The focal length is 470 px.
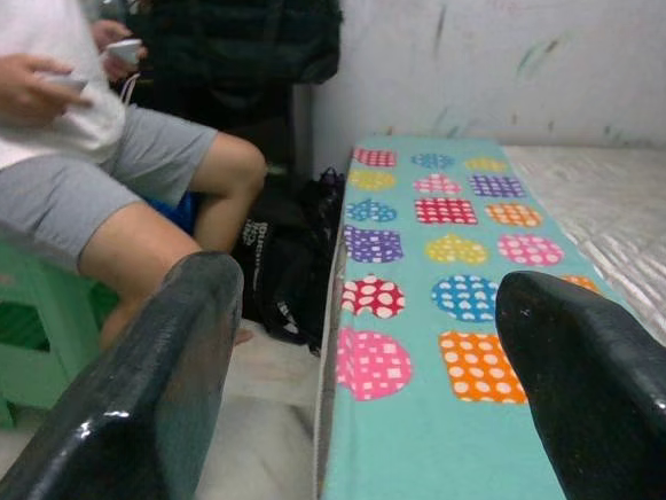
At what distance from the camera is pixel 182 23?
3.528ft

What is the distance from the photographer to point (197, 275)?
8.5 centimetres

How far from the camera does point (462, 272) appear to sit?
31.74 inches

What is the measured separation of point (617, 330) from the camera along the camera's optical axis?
0.067 metres

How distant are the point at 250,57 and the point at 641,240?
3.040 ft

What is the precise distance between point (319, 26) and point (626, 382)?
3.730 ft

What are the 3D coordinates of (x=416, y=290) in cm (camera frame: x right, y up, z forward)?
(13.7, -6.7, 75.7)

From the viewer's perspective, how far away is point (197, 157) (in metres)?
0.946

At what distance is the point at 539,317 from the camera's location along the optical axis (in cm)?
8.4

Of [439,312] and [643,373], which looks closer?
[643,373]

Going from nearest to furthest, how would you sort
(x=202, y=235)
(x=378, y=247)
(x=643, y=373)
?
1. (x=643, y=373)
2. (x=378, y=247)
3. (x=202, y=235)

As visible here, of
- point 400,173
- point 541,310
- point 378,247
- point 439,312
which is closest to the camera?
point 541,310

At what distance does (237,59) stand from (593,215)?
88.1cm

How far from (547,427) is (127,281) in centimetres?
67.1

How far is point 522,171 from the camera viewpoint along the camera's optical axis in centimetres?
126.5

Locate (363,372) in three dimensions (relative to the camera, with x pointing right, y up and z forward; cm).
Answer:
(4.0, -15.6, 59.0)

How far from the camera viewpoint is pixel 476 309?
715mm

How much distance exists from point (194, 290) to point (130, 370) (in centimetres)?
2.1

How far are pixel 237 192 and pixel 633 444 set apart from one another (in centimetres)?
99.6

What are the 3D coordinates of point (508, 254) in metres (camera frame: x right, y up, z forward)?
(0.328, -0.008, 0.863)

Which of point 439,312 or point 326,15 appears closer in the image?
point 439,312

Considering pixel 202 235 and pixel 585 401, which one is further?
pixel 202 235

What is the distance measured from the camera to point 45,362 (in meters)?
0.871
